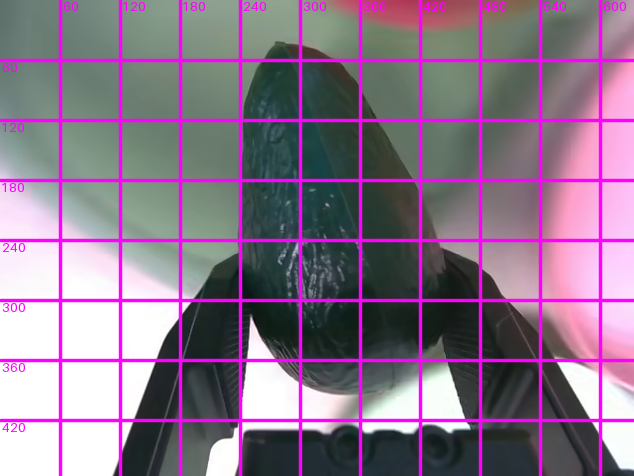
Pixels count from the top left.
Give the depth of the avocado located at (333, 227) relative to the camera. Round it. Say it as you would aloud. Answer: eight centimetres
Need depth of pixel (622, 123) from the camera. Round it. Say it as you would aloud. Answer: seventeen centimetres
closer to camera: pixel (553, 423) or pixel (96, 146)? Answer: pixel (553, 423)
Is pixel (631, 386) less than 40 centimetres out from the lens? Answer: yes
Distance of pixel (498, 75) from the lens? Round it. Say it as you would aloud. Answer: sixteen centimetres
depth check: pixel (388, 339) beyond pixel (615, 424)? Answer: no
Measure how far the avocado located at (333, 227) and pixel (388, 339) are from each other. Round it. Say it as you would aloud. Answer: three centimetres
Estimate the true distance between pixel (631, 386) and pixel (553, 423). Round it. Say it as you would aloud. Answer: sixteen centimetres
